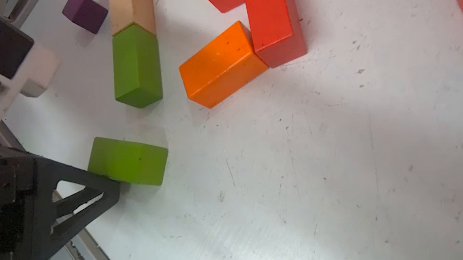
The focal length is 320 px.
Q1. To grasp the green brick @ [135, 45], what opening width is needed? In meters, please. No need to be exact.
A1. Around 0.04 meters, I'd say.

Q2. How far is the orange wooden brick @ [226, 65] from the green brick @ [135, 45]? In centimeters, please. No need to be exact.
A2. Around 10 centimeters, point to point.

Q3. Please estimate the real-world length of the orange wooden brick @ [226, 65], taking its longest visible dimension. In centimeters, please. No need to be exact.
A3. I'd put the orange wooden brick @ [226, 65] at 6 centimeters.

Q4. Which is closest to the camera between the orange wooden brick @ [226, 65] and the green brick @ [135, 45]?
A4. That's the orange wooden brick.

